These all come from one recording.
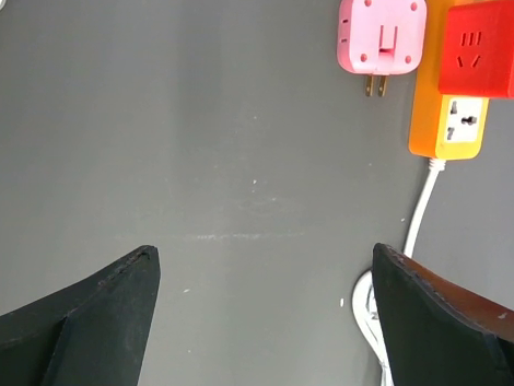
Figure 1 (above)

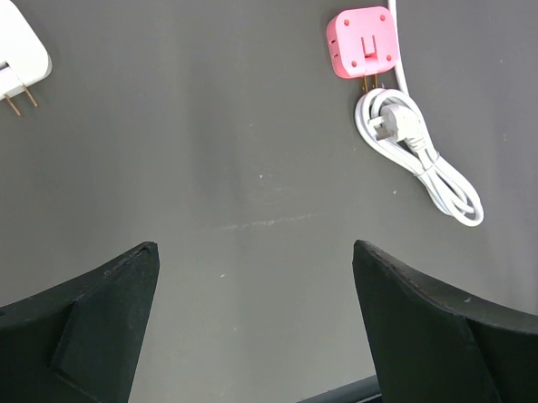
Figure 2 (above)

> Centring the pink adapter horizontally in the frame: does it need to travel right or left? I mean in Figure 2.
Left.
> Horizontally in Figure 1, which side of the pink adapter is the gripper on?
Left.
